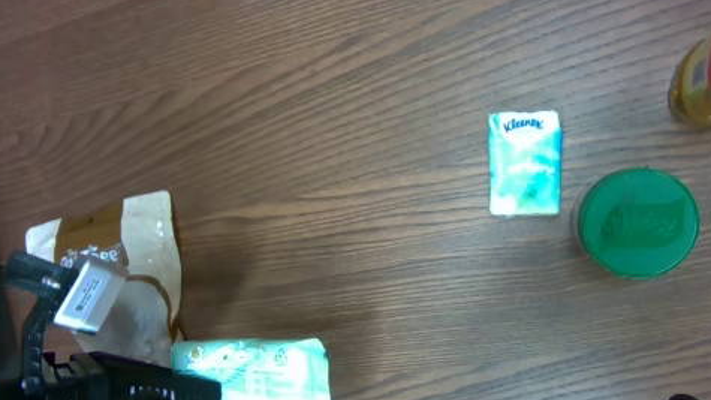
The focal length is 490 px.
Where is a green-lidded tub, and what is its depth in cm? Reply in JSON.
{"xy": [636, 220], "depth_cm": 28.3}
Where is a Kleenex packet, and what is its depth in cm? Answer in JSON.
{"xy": [524, 162], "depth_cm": 35.0}
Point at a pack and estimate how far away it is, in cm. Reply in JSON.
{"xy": [259, 396], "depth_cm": 32.4}
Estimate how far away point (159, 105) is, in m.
0.445
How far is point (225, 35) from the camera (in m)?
0.426
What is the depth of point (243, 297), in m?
0.438
